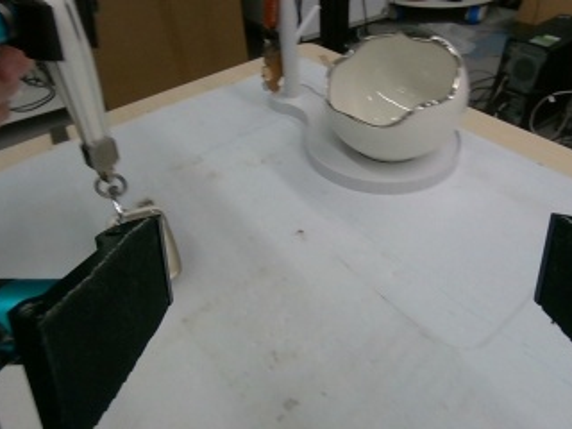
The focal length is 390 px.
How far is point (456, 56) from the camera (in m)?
0.343
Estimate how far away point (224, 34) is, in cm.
182.4
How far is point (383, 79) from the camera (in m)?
0.418
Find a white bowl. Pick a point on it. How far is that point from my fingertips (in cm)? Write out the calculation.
Where the fingertips would meet: pixel (341, 236), depth ≈ 11.2 cm
White bowl: pixel (399, 83), depth ≈ 41.4 cm
Ahead = object depth − fingertip depth = 41.4 − 11.2 = 30.2 cm
Right of the fingertips ≈ 8.6 cm
Down from the fingertips ≈ -14.6 cm
Straight-line distance = √(ahead² + right² + down²) = √(30.2² + 8.6² + (-14.6)²) = 34.6 cm
